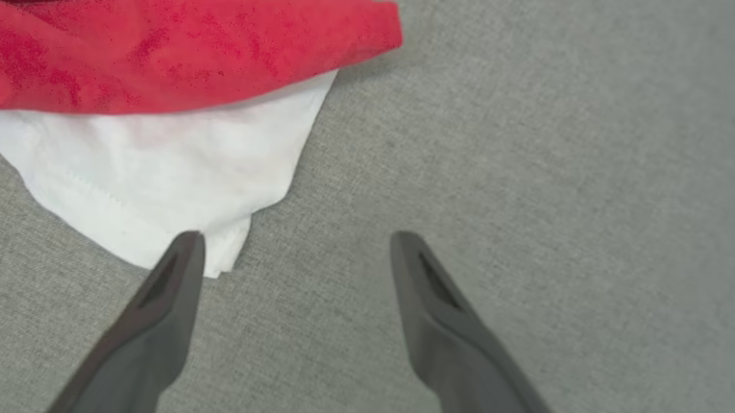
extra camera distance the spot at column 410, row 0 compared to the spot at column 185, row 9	4.2 centimetres
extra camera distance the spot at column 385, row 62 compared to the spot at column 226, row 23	3.3 centimetres
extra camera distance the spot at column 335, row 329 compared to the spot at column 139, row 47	3.6 centimetres
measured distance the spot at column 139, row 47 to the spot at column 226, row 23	3.1 centimetres
